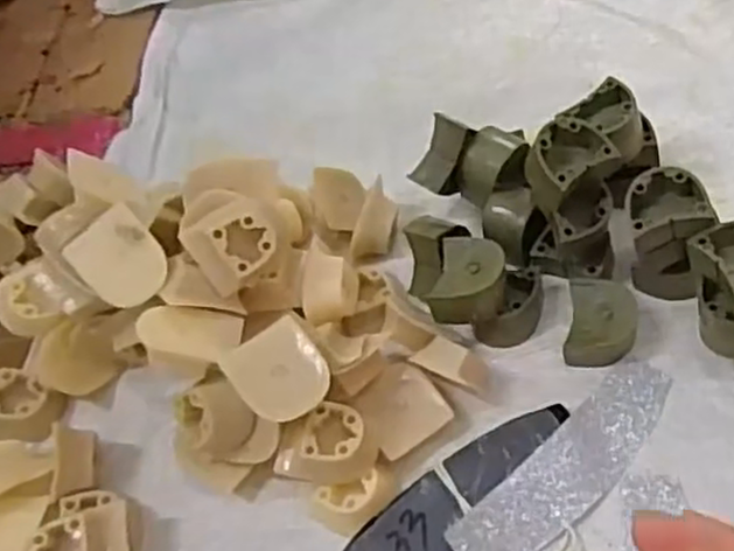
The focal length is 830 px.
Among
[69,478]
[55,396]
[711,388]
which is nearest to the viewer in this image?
[711,388]

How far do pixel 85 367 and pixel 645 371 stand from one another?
330mm

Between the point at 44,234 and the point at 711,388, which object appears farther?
the point at 44,234

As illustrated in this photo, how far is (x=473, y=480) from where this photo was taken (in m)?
0.433

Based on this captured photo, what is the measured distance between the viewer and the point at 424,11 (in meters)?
0.636

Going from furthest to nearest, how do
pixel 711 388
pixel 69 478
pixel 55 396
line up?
1. pixel 55 396
2. pixel 69 478
3. pixel 711 388

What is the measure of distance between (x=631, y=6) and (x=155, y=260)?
0.397 m

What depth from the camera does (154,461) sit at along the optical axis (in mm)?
509

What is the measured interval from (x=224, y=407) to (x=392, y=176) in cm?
20.0

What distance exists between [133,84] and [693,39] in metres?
0.444

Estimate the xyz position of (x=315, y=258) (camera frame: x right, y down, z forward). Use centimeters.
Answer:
(-2.5, -1.0, 48.3)

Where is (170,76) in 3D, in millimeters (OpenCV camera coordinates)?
(-150, -161, 714)

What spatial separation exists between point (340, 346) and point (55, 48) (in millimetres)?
444

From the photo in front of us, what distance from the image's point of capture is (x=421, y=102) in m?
0.595

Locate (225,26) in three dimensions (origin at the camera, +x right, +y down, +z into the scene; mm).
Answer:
(-110, -207, 721)

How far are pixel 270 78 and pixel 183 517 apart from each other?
34.3 centimetres

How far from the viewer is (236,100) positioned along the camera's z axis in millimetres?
676

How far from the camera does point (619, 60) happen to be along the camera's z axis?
584 mm

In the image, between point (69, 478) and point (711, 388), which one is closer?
point (711, 388)

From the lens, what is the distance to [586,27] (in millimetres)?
608

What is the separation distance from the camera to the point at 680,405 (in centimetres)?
43.1

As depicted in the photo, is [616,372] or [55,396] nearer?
[616,372]

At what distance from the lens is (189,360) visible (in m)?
0.459
